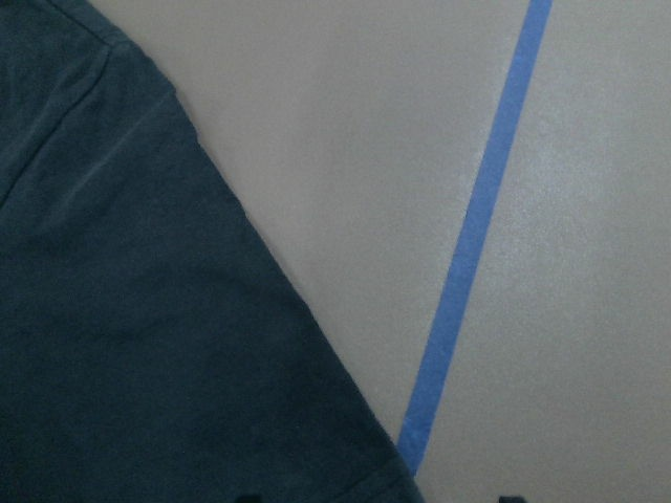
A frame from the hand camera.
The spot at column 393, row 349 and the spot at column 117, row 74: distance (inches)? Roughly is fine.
7 inches

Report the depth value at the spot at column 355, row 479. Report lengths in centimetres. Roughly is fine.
16 centimetres

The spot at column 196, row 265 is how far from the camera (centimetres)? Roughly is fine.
20 centimetres

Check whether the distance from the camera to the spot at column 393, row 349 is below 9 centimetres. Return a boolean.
false

